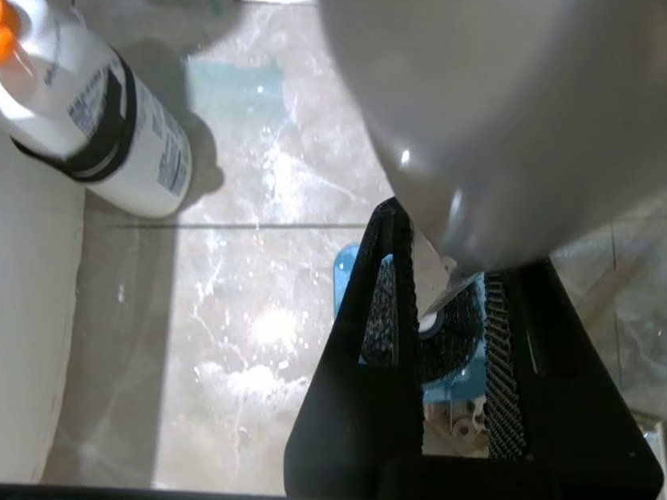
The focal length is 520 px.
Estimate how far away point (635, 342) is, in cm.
50.3
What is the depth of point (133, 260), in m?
0.481
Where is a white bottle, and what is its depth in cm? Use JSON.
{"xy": [54, 86], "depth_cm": 27.2}
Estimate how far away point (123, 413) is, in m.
0.460
